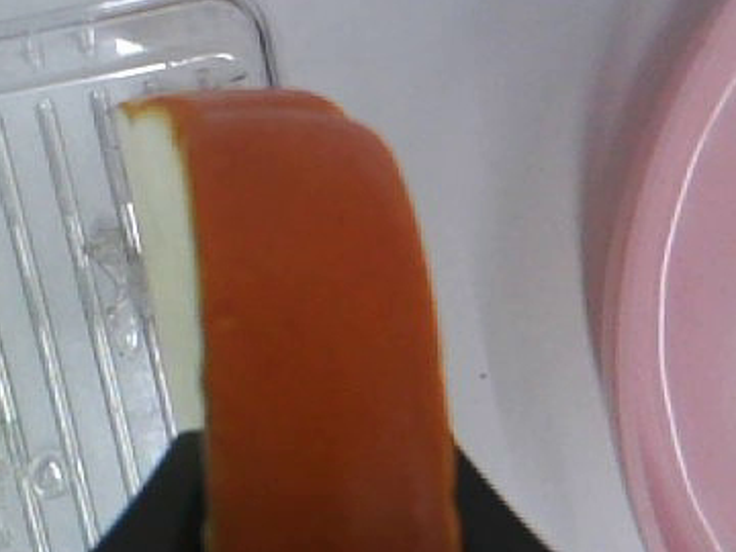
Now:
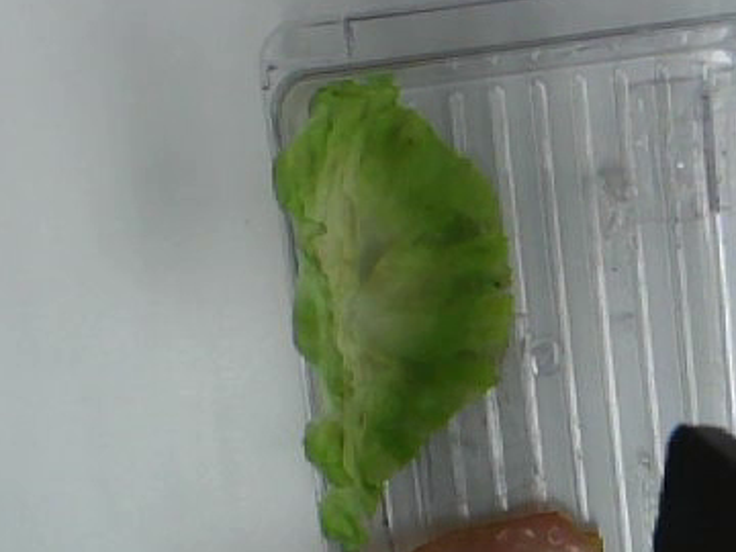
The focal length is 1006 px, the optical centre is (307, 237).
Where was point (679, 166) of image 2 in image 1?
hidden
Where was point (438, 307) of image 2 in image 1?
out of view
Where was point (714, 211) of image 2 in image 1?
hidden
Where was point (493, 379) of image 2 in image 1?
out of view
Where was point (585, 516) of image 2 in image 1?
out of view
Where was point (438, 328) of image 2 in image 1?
out of view
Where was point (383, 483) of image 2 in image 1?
out of view
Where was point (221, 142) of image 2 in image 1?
out of view
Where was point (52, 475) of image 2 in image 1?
out of view
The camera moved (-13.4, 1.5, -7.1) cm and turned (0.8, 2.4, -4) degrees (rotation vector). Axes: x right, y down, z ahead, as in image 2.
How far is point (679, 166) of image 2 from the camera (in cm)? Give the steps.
Match in image 1: hidden, so can't triangulate
Depth by eye ≈ 27.9 cm
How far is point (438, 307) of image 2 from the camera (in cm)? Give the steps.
Match in image 1: out of view, so can't triangulate
Depth by eye ≈ 27.4 cm
